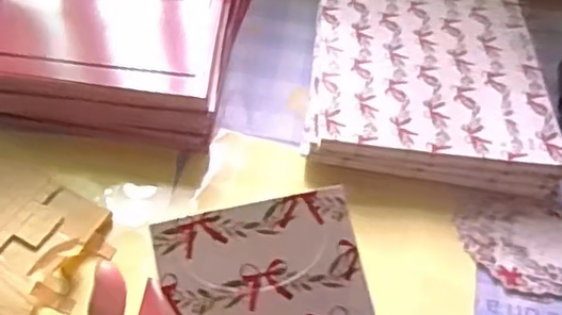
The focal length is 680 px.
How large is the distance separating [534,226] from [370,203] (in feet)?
0.37

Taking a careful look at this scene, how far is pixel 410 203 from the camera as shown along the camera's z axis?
0.52 m

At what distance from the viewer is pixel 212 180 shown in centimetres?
51.0

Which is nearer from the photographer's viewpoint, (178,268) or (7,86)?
(178,268)

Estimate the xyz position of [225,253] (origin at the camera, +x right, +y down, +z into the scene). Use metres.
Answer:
(-0.024, 0.040, 0.282)

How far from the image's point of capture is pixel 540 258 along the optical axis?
19.46 inches

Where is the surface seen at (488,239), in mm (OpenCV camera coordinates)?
(142, 57, 500)

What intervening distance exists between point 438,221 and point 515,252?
5.3 cm

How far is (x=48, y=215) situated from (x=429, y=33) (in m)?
0.35

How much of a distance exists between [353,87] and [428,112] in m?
0.06

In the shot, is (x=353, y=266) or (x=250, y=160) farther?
(x=250, y=160)

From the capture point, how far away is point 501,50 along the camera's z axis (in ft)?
1.92

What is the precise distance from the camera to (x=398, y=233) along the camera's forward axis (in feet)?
1.66

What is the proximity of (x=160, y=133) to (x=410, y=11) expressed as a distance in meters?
0.25

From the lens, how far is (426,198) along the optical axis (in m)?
0.52

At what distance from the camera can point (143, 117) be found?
1.665 ft

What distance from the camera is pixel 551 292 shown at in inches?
18.91

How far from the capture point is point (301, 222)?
288mm

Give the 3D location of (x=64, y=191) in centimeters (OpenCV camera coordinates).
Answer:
(-15.7, 2.5, 47.6)

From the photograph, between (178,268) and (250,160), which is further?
(250,160)

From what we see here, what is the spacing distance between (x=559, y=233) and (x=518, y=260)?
4.2 centimetres
